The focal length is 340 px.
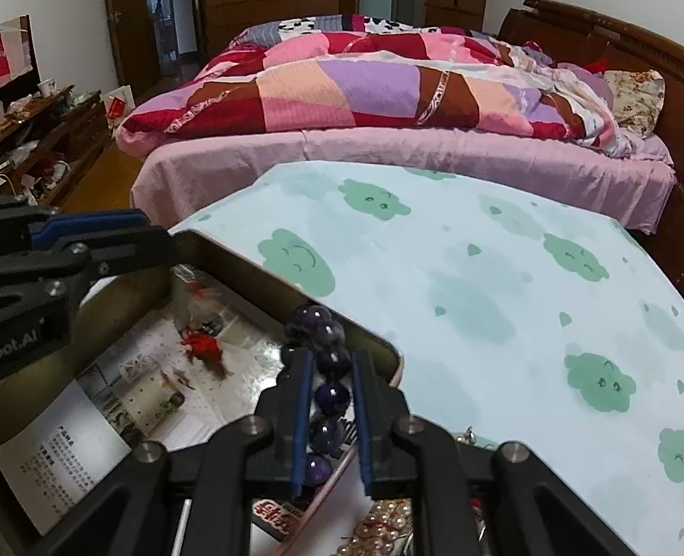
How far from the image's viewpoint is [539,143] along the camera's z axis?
32.27 inches

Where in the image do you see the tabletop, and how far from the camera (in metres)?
[477,282], 0.233 metres

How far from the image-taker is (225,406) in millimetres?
162

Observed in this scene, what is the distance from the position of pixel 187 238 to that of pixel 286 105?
0.64m

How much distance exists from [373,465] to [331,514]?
9.3 centimetres

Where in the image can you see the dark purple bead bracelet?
(333,399)

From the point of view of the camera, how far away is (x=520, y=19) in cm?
174.0

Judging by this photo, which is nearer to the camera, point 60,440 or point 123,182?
point 60,440

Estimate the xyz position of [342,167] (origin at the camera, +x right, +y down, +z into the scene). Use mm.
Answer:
(1, -107, 320)

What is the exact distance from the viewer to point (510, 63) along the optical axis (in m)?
1.07

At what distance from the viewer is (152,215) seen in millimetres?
742

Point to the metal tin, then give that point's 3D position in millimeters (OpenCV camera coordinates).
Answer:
(248, 276), at (-51, -1, 184)

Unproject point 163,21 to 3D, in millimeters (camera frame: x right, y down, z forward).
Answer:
(-2098, -3077, 2810)

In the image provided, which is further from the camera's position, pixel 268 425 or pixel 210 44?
pixel 210 44

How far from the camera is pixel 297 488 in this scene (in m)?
0.07

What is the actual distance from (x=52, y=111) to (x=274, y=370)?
6.669 ft

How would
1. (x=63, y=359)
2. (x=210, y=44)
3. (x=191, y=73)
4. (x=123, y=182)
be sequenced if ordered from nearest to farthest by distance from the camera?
(x=63, y=359)
(x=123, y=182)
(x=210, y=44)
(x=191, y=73)

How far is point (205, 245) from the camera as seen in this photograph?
0.623ft

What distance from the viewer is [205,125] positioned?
689 millimetres

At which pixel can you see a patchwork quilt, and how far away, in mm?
(366, 81), 726 mm

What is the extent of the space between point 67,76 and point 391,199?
2.72 m
